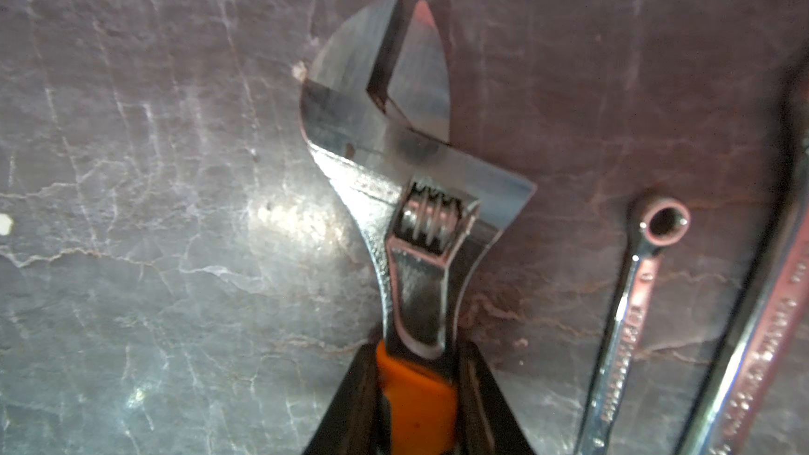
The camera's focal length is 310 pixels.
the adjustable wrench at x=399, y=142 ahead of fingertips along the gripper's axis	12 mm
side shift to align with the adjustable wrench at x=399, y=142	5 mm left
the larger spanner at x=771, y=297 range from camera	86 mm
wrist-cam gripper alignment to the larger spanner at x=771, y=297	98 mm right and 24 mm up
gripper line to the adjustable wrench at x=399, y=142, vertical (wrist cam)	62 mm up
